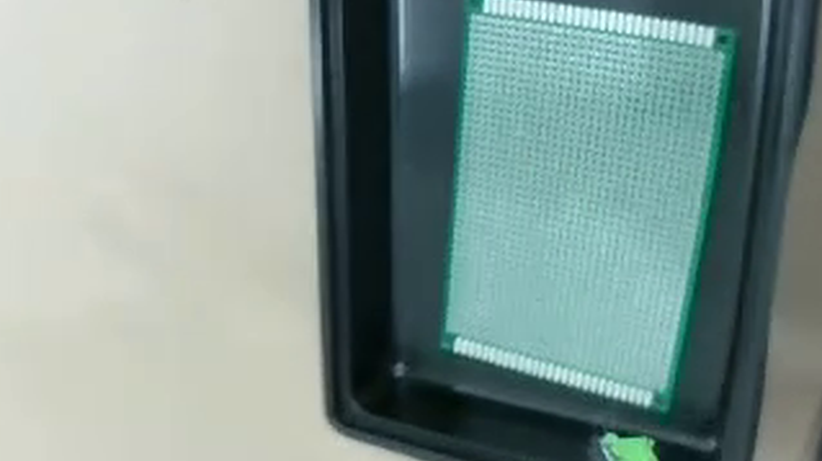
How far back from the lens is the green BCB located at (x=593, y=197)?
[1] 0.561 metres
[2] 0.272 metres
[2] 0.272 metres
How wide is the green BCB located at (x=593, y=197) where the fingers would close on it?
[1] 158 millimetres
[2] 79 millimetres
[2] 79 millimetres
